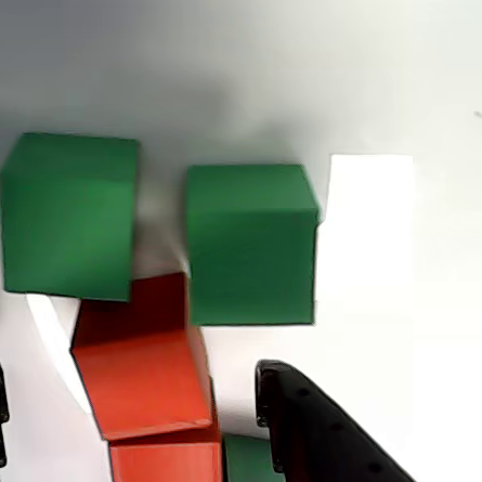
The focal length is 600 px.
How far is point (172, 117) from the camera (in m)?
0.11
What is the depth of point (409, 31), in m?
0.10
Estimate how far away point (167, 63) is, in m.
0.10
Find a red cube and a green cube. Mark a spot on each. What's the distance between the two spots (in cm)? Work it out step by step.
Red cube: pixel (139, 352), depth ≈ 10.3 cm
Green cube: pixel (66, 186), depth ≈ 8.9 cm
Offset in the image plane ≈ 2.9 cm
Depth offset = 10.3 − 8.9 = 1.4 cm
Distance = √(offset in the image plane² + depth offset²) = √(2.9² + 1.4²) = 3.2 cm
